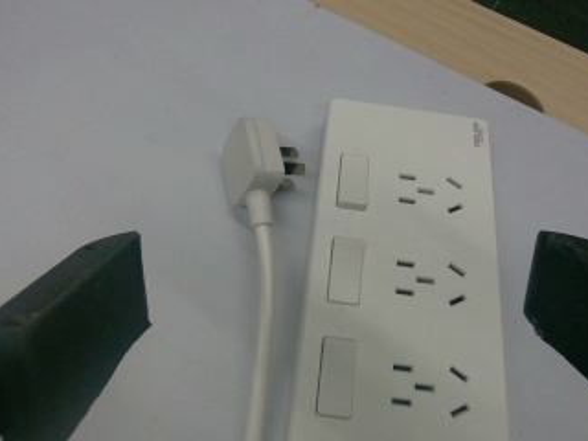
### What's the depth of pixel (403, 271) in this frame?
17.6cm

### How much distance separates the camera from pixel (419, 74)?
25.1cm

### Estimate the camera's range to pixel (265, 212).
18.6cm

